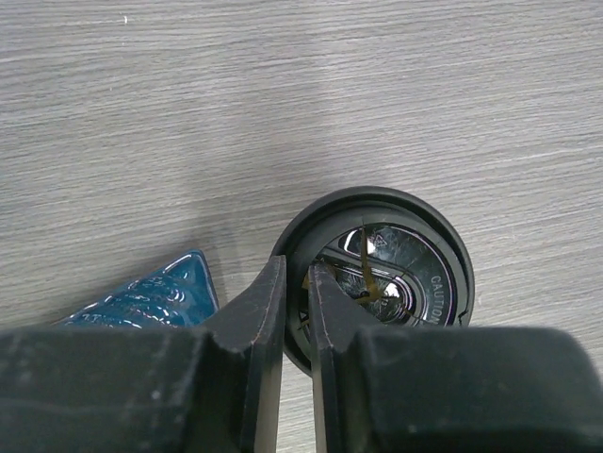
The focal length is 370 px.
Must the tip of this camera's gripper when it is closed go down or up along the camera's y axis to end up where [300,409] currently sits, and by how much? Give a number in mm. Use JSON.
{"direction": "down", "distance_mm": 116}

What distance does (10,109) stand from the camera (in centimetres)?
23.3

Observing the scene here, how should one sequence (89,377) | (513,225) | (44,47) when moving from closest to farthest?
(89,377) → (44,47) → (513,225)

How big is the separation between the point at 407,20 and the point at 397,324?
0.23 m

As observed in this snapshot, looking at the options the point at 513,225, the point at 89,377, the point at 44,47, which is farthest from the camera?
the point at 513,225

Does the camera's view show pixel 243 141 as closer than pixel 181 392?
No

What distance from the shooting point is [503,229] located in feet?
0.93

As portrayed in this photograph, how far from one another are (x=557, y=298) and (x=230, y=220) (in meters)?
0.27

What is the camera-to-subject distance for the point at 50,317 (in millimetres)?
243

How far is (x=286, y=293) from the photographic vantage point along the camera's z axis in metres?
0.14

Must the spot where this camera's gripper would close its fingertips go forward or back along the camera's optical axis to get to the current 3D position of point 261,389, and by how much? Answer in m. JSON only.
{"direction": "back", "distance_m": 0.087}

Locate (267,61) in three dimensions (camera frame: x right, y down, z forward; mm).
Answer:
(-25, -113, 253)

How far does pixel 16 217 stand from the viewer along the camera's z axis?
23.7 centimetres

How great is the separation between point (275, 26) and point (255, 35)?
1.5cm

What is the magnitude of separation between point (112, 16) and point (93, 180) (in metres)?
0.11

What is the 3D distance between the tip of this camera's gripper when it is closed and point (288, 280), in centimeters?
0.8

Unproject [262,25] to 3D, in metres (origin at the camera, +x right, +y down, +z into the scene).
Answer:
(-0.028, -0.138, 0.251)

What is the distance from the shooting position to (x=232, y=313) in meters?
0.09

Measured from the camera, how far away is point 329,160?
10.35 inches

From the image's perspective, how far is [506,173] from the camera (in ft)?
0.93

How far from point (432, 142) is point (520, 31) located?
110mm

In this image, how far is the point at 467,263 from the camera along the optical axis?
14.9 cm

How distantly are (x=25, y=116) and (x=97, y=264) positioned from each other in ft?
0.34

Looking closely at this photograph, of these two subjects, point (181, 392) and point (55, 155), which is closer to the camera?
point (181, 392)

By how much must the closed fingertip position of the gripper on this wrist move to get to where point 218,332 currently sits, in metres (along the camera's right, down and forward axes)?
(-0.015, 0.004, -0.072)

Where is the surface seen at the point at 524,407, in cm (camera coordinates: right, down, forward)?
(1.8, 1.5, 3.0)
